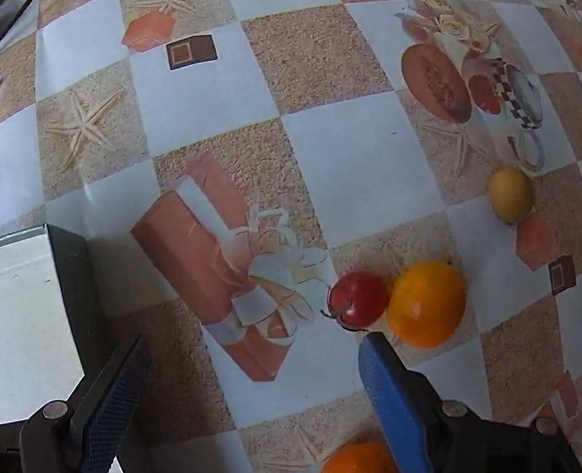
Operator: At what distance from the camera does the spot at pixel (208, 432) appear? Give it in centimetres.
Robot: 13.9 cm
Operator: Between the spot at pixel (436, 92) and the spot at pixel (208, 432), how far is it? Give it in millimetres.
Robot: 207 mm
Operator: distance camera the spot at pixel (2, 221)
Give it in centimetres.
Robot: 14.2 cm
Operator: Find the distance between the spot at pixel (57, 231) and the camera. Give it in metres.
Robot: 0.116 m
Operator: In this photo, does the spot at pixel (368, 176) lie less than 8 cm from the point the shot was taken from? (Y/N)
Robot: N
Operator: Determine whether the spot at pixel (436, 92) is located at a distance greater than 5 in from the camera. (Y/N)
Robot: Y
